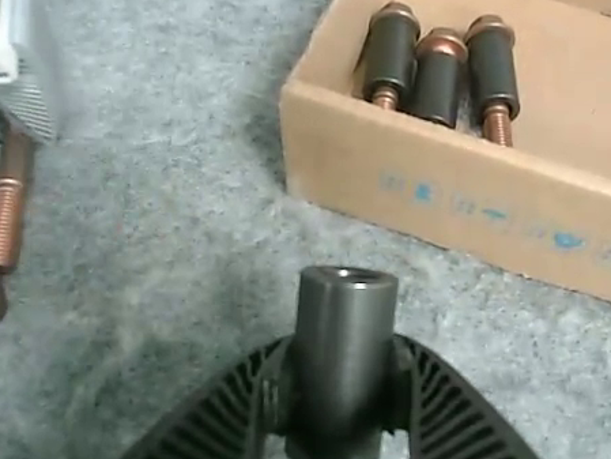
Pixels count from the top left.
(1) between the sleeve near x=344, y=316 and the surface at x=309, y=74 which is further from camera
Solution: The surface at x=309, y=74.
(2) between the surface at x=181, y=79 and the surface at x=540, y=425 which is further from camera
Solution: The surface at x=181, y=79.
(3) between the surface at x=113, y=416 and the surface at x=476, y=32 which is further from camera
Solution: The surface at x=476, y=32.
